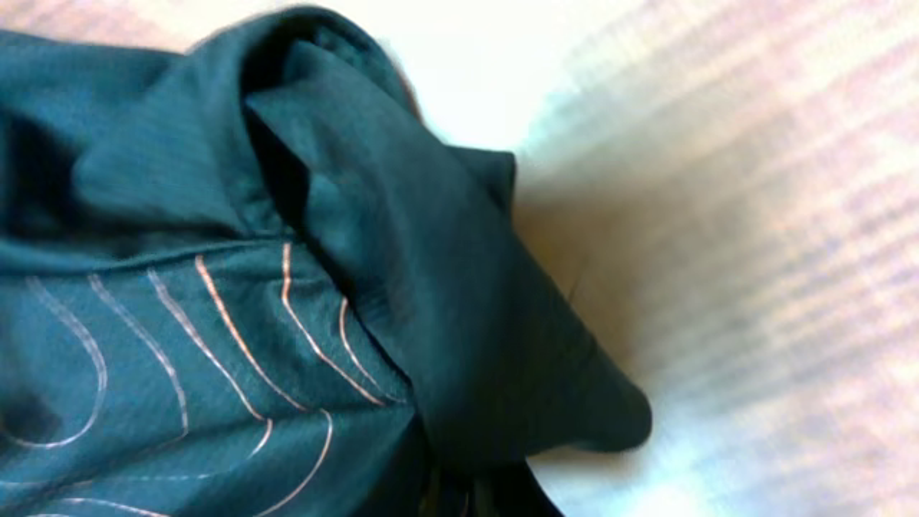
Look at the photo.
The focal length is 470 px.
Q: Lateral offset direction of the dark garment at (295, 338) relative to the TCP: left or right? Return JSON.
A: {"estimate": "left"}
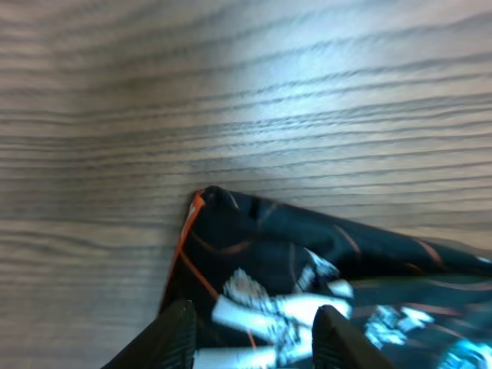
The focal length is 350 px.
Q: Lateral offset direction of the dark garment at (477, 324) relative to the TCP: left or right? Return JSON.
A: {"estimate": "right"}
